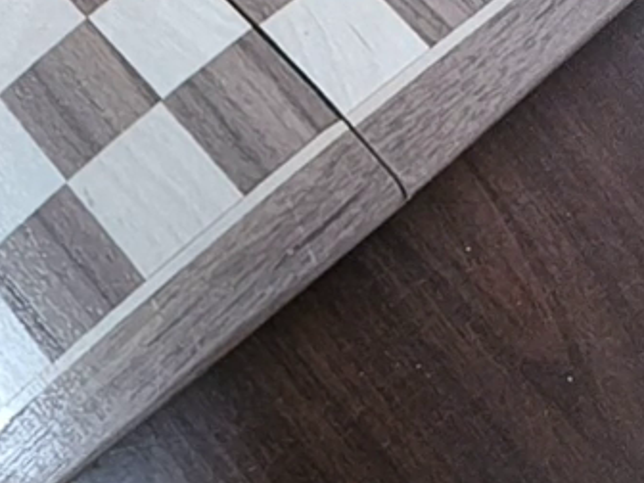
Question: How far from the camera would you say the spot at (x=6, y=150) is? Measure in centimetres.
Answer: About 14.4 centimetres.

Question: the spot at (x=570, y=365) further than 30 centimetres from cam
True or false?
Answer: False.

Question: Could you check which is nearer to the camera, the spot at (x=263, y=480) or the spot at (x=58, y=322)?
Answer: The spot at (x=58, y=322).

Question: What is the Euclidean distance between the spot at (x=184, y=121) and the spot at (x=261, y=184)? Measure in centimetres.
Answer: About 2.3 centimetres.

